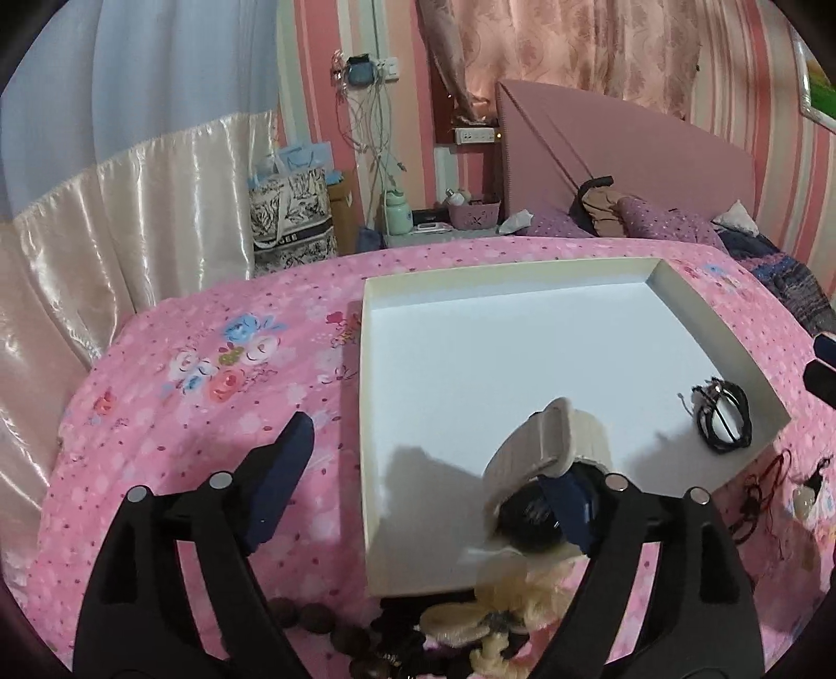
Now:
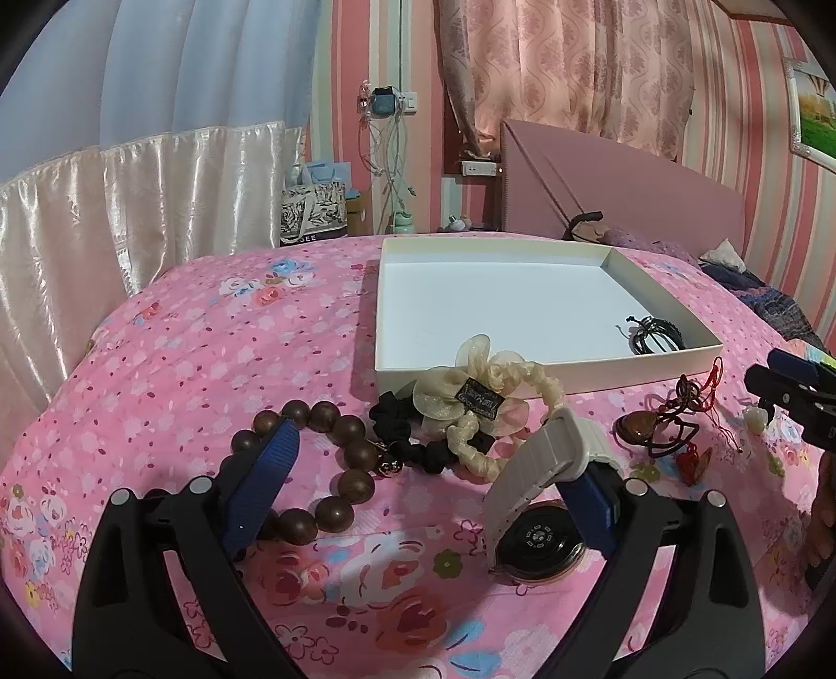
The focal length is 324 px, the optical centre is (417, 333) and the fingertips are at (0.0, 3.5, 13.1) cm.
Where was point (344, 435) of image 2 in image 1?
[347, 649]
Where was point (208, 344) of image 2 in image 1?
[166, 475]
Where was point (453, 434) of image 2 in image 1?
[477, 658]
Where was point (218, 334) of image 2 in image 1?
[169, 462]
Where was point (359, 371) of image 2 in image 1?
[349, 537]
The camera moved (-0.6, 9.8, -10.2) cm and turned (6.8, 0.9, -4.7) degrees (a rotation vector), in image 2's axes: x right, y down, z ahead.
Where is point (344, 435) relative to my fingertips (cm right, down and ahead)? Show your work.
Same point in image 1: (347, 649)
Lens distortion: too large to triangulate
Estimated depth ≈ 17.7 cm
Right of the camera ≈ -4.3 cm
Down from the camera ≈ 5.9 cm
From the fingertips = (right, down, depth) - fingertips = (-4.3, 5.9, 17.7) - (0.0, 3.5, 13.1) = (-4.3, 2.4, 4.6) cm
Would the fingertips close on that exact spot? no
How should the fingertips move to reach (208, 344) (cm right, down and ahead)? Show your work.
Same point in image 1: (166, 475)
Lens distortion: too large to triangulate
Estimated depth ≈ 24.5 cm
Right of the camera ≈ -18.7 cm
Down from the camera ≈ 1.1 cm
From the fingertips = (right, down, depth) - fingertips = (-18.7, 1.1, 24.5) - (0.0, 3.5, 13.1) = (-18.7, -2.4, 11.4) cm
Would the fingertips close on that exact spot? no
